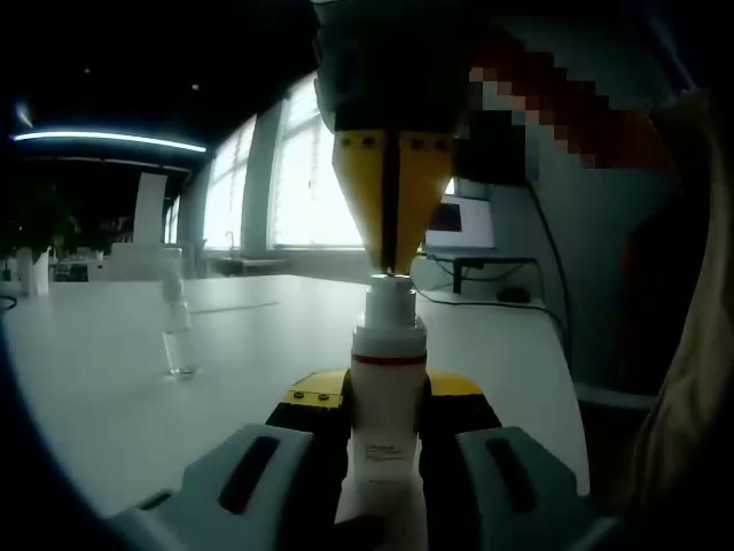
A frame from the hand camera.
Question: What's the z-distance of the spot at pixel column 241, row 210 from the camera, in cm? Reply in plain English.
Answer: It's roughly 257.7 centimeters from the lens.

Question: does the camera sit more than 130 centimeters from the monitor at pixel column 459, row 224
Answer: no

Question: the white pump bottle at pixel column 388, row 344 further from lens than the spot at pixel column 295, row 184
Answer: no

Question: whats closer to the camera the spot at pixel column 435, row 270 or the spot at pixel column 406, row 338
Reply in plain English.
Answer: Going with the spot at pixel column 406, row 338.

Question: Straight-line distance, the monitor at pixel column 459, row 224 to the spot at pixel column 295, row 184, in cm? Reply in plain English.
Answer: They're about 162.5 centimeters apart.

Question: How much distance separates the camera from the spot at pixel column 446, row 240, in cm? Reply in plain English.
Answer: Depth: 92.9 centimeters.

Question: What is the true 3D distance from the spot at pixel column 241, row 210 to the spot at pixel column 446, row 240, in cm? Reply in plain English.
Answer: Just about 257.3 centimeters.

